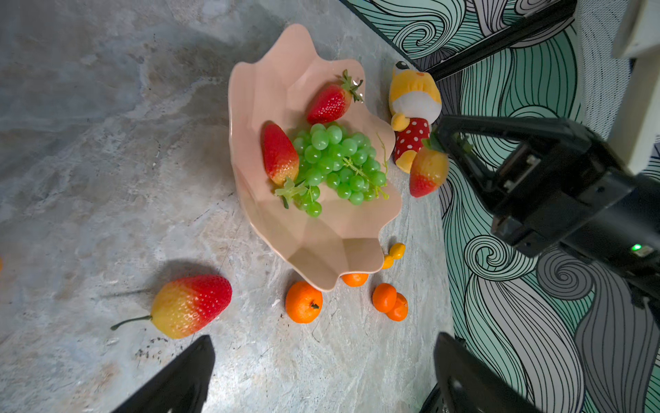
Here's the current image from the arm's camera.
In image terms, the vertical direction the yellow plush toy located at (416,100) must move to reach the fruit bowl located at (321,250) is down.
The gripper backs away from the yellow plush toy located at (416,100) by moving to the left.
Pushing the yellow plush toy located at (416,100) to the fruit bowl located at (321,250) moves it, in depth from the camera, closer
